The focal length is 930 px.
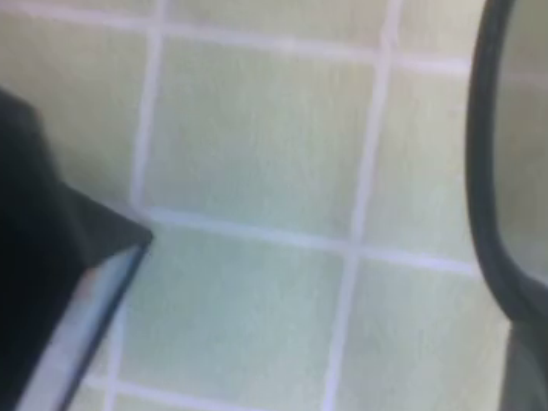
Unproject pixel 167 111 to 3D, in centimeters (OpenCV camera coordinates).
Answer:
(-2.3, -2.0, 20.3)

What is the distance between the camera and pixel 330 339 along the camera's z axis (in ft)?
0.653

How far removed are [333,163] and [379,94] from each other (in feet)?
0.056

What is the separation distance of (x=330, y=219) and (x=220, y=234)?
0.024 meters

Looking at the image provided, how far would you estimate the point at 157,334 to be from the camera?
0.676 ft

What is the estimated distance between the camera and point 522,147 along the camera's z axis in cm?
18.9

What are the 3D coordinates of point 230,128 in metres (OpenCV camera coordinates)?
(-0.009, -0.017, 0.201)

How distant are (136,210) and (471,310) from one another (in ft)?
0.245

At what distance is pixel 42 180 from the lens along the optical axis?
159mm

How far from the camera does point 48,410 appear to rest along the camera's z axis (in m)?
0.206

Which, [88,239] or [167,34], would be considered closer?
[88,239]

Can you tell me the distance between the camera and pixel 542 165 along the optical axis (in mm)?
189

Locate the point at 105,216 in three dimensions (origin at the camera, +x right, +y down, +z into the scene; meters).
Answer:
(-0.036, 0.002, 0.198)

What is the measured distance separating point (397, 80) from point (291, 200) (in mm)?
33

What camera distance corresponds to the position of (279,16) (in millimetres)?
197

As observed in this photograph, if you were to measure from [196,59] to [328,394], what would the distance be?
0.078 m

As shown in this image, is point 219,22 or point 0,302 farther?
point 219,22

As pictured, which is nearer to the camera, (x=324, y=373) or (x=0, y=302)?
(x=0, y=302)

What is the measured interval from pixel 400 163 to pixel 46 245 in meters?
0.076

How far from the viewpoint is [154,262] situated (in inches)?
8.07

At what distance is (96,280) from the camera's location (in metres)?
0.181
